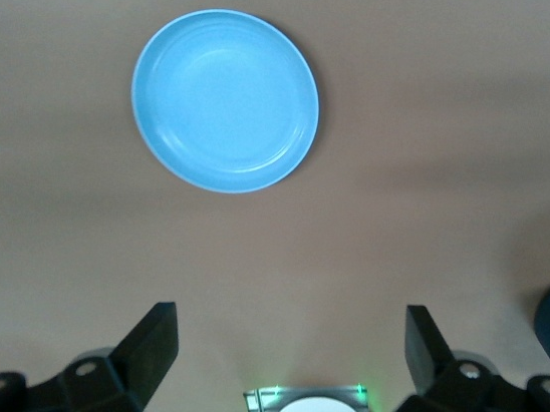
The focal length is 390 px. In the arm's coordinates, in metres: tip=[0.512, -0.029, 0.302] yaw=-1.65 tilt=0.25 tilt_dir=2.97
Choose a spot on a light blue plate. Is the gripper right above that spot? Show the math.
Light blue plate: at (225, 101)
Where the gripper would land: (313, 133)
Gap right in the picture ≈ -0.098 m
Gap up in the picture ≈ 0.034 m
Picture right, in the arm's axes = (cos(yaw), sin(yaw)) = (cos(-1.65), sin(-1.65)) = (-0.079, -0.997)
Picture up, in the arm's axes = (-sin(yaw), cos(yaw)) = (0.997, -0.079)
Move = gap right × picture right + gap up × picture up = -0.098 × (-0.079, -0.997) + 0.034 × (0.997, -0.079) = (0.042, 0.095) m
New position = tip + move = (0.512, -0.029) + (0.042, 0.095) = (0.554, 0.066) m
Length of the move = √(0.042² + 0.095²) = 0.104 m
Lined up (within 0.02 m)? 0.104 ≥ 0.02, so no
